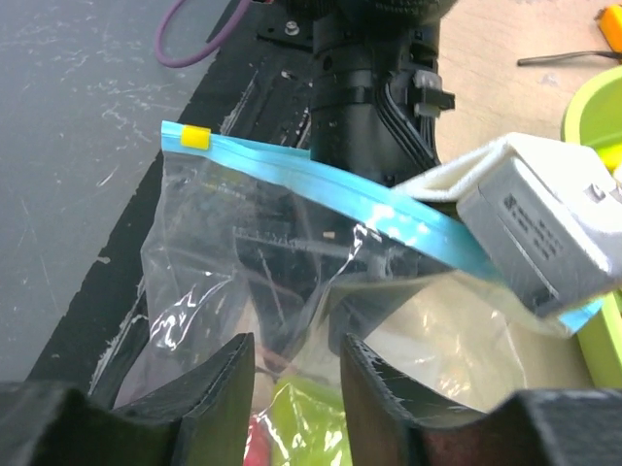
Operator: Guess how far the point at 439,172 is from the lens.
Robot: It's about 0.134 metres away.
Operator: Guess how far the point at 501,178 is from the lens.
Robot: It's about 0.118 metres away.
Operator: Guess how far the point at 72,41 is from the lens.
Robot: It's about 0.434 metres away.
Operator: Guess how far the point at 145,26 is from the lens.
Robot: It's about 0.435 metres away.
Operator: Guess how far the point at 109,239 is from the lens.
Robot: It's about 0.335 metres away.
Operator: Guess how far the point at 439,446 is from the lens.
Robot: It's about 0.045 metres away.
